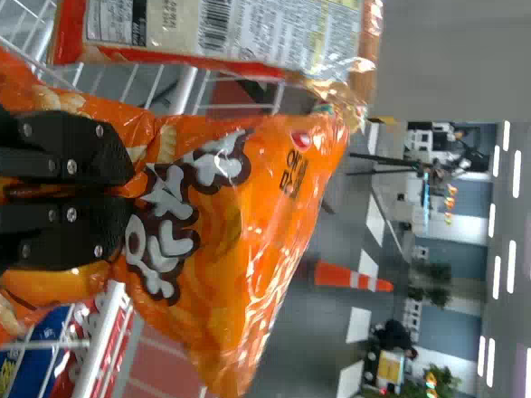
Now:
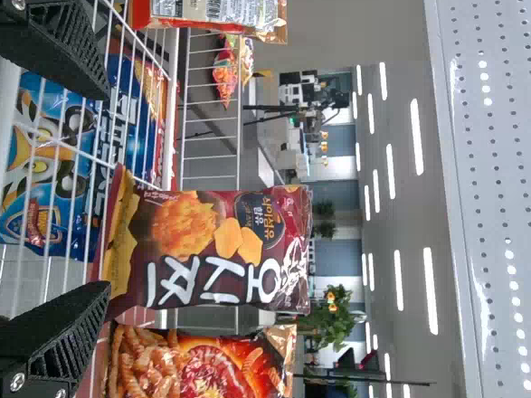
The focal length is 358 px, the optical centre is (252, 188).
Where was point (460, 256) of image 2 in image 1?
out of view
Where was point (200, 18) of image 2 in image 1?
[186, 49]
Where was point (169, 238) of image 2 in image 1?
out of view
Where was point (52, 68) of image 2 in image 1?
moved
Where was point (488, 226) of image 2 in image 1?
out of view
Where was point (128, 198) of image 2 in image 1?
out of view
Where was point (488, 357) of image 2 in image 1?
out of view
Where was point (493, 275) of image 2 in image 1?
out of view
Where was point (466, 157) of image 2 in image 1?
out of view
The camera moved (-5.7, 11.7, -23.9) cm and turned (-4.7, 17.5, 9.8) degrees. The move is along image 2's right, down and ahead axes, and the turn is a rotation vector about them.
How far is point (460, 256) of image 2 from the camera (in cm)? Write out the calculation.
Same point in image 1: out of view, so can't triangulate
Depth: about 36.0 cm
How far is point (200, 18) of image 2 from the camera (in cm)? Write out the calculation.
Same point in image 1: (186, 49)
Lens distortion: small
Without the rotation = (186, 49) rotated by (4.7, -17.5, -9.8) degrees = (26, 20)
Parallax in x = 26 - 200 = -174 px
Pixels from centre = 26 - 252 = -226 px
Depth = (focal length * move right - pixels from centre * move ahead) / parallax = (358 * (-5.7) - (-226) * (-23.9)) / (-174) = (-2040.6 - 5401.4) / (-174) = -7442 / (-174) = 42.8 cm
